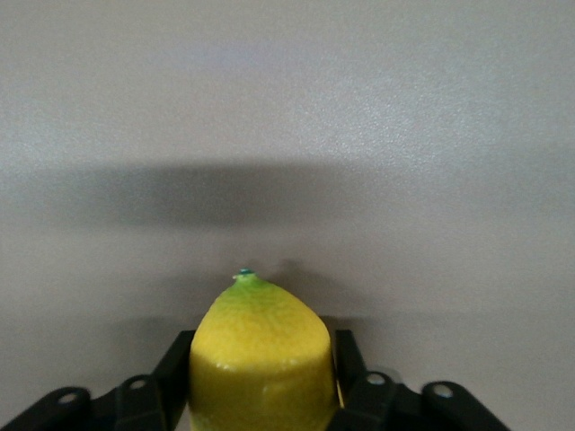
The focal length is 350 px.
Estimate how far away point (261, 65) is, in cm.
14.9
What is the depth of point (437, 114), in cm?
14.7
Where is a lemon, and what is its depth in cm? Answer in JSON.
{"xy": [262, 364], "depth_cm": 11.3}
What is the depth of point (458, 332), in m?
0.161
